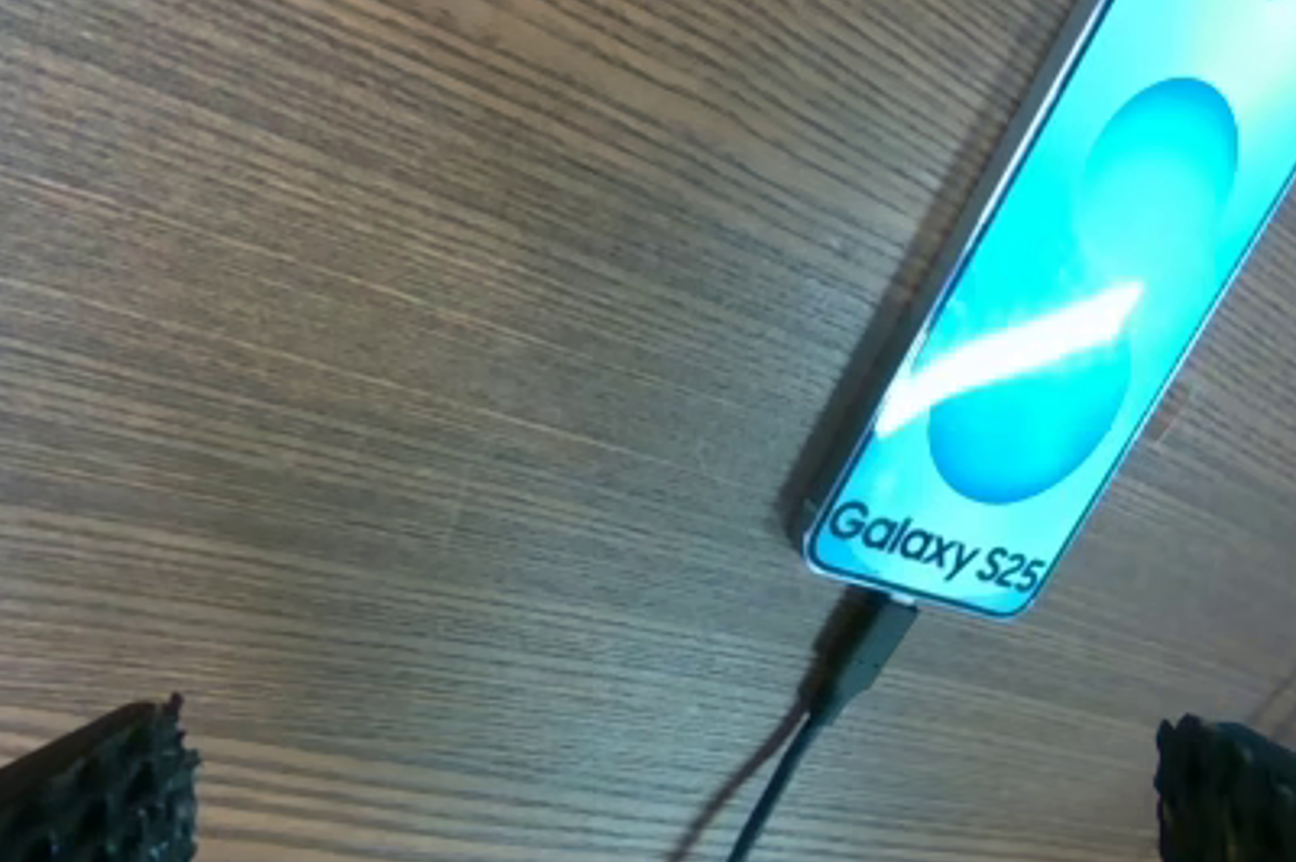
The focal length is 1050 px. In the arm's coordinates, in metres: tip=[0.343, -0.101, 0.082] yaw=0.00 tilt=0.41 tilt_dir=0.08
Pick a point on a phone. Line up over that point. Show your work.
Phone: at (1197, 79)
Where the gripper would land: (466, 377)
Gap right in the picture ≈ 0.143 m
Gap up in the picture ≈ 0.043 m
Picture right, in the arm's axes = (cos(yaw), sin(yaw)) = (cos(0.00), sin(0.00)) = (1.000, 0.000)
Picture up, in the arm's axes = (-sin(yaw), cos(yaw)) = (0.000, 1.000)
Move = gap right × picture right + gap up × picture up = 0.143 × (1.000, 0.000) + 0.043 × (0.000, 1.000) = (0.143, 0.043) m
New position = tip + move = (0.343, -0.101) + (0.143, 0.043) = (0.486, -0.058) m
Length of the move = √(0.143² + 0.043²) = 0.149 m
Lined up already (within 0.02 m)? 0.149 ≥ 0.02, so no
